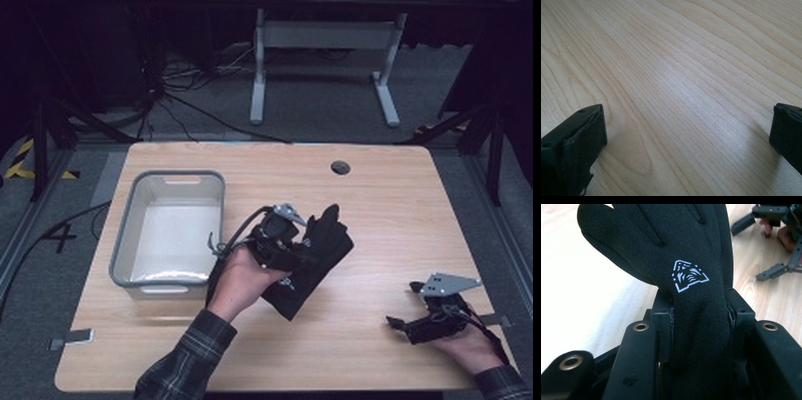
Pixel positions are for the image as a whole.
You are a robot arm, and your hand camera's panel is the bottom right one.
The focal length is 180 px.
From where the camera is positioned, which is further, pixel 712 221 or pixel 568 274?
pixel 568 274

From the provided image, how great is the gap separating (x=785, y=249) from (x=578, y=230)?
35.5 cm

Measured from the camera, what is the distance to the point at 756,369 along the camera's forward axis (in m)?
0.068

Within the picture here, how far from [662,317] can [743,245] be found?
281mm

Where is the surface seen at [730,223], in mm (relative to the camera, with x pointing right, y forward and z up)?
(111, 323, 148)

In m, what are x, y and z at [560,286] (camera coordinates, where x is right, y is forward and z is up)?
(-0.129, 0.214, 0.019)

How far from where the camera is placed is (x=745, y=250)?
30.0cm

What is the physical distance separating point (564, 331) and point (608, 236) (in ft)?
0.467

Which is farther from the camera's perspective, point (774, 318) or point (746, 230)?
point (746, 230)

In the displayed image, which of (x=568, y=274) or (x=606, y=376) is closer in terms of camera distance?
(x=606, y=376)

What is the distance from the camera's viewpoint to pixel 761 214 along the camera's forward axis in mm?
267

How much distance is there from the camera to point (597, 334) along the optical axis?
0.198m

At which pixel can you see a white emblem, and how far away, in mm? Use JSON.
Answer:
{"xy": [688, 277], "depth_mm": 87}

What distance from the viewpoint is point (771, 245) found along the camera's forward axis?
12.63 inches

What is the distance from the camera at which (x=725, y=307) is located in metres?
0.083

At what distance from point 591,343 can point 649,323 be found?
0.462 ft

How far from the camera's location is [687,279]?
8.6cm

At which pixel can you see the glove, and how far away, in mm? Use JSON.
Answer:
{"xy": [673, 257], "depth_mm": 90}

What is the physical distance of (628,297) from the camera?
0.730ft
